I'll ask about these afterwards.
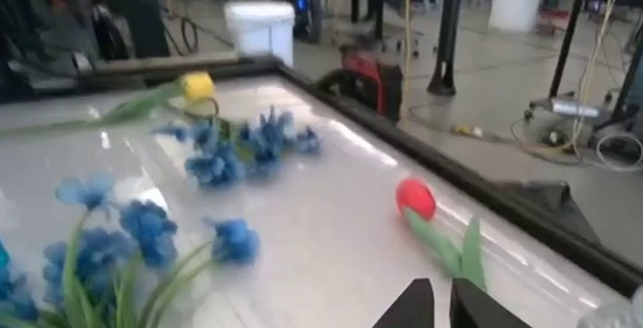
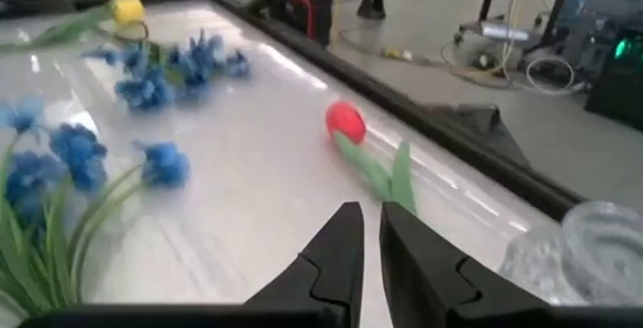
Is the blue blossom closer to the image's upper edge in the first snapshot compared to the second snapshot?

No

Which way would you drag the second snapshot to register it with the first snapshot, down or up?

Down

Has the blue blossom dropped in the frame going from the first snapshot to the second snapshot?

No

